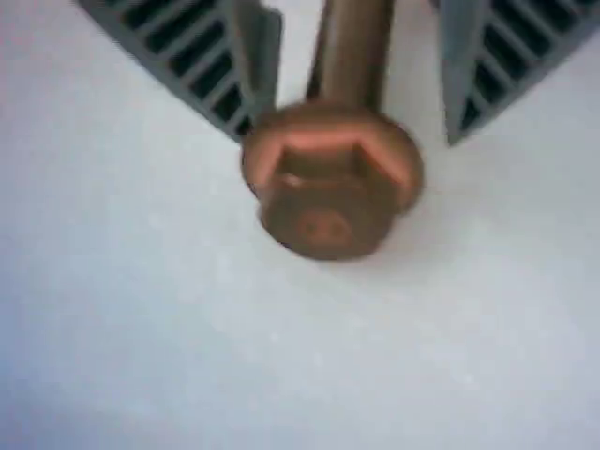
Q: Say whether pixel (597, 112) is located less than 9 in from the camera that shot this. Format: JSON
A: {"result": true}
